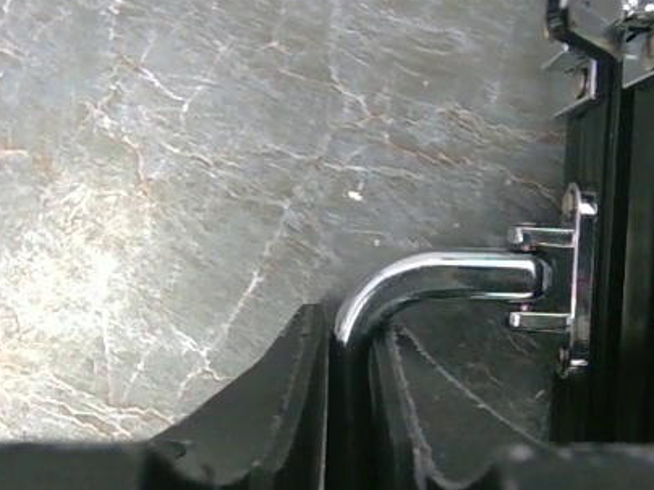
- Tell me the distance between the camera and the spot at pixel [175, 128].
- 6.0in
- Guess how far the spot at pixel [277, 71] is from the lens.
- 6.0in
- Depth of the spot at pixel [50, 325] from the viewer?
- 6.1in
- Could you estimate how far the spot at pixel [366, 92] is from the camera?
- 6.0in
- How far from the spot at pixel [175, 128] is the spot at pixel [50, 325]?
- 2.0in
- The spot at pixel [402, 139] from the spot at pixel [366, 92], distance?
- 0.5in
